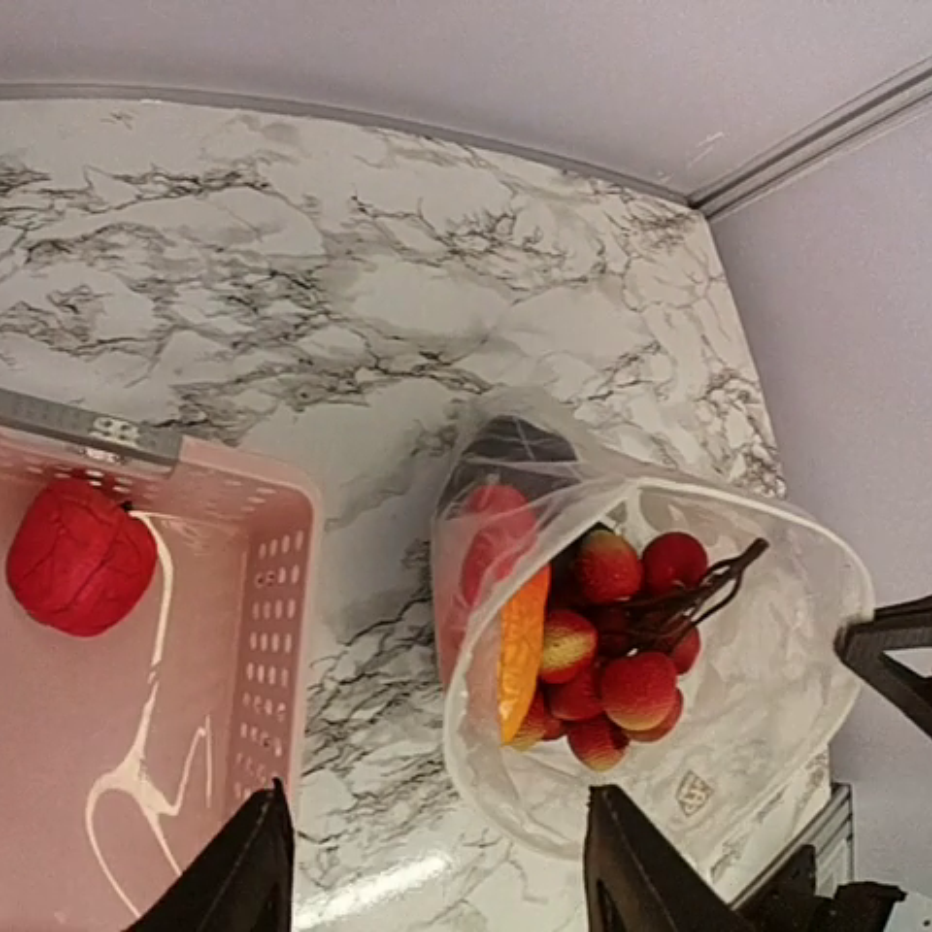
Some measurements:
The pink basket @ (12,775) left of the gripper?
yes
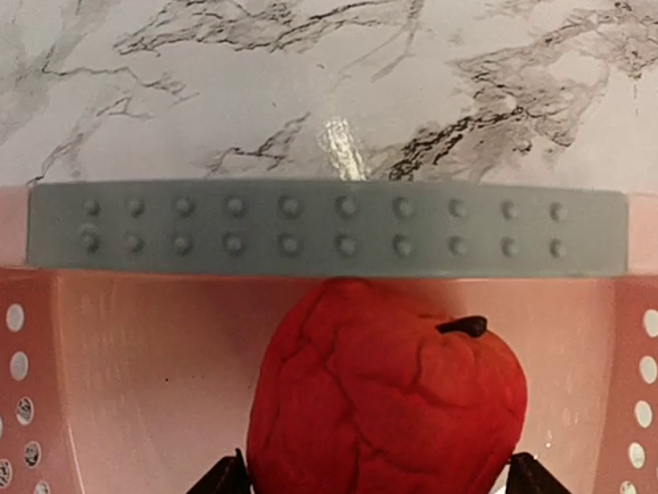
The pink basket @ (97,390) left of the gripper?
yes
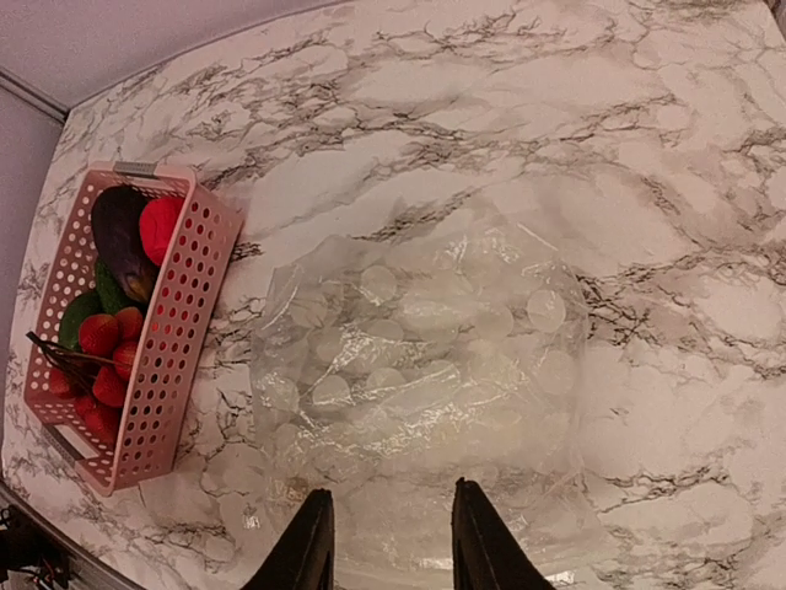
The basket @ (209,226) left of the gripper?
yes
